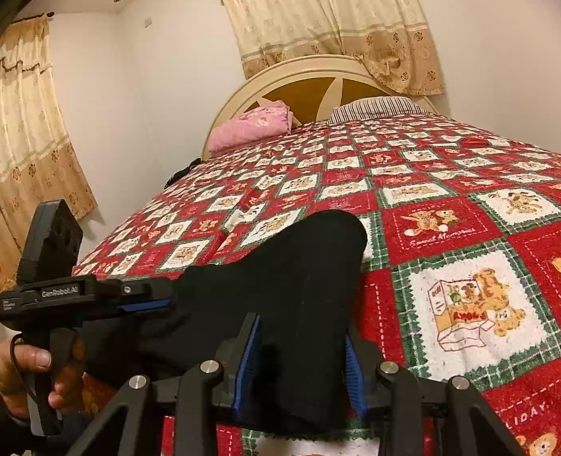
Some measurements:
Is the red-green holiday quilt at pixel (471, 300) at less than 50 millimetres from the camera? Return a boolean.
false
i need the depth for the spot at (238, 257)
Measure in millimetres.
284
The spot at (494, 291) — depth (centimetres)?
9.6
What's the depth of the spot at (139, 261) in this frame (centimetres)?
44.0
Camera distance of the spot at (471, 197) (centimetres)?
19.0
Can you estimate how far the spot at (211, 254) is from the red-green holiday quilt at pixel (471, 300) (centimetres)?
33.6
